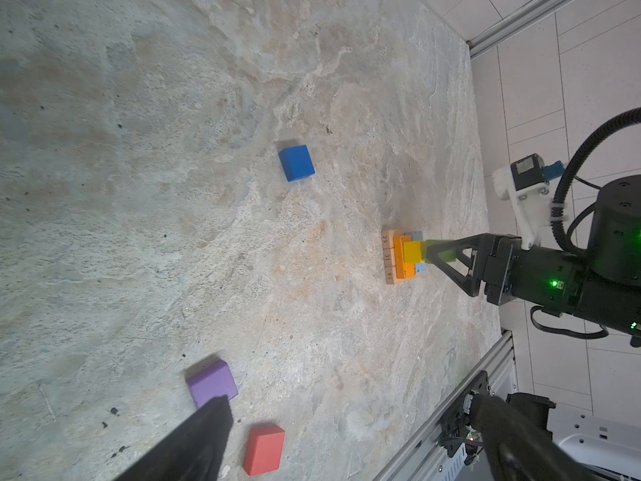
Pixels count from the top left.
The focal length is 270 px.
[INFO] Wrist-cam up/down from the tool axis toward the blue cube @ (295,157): Up.
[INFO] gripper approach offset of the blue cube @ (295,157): 241 mm.
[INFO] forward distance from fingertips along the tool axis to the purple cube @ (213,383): 93 mm.
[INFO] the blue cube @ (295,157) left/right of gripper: Left.
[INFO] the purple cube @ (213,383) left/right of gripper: Left.
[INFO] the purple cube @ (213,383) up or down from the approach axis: Down.
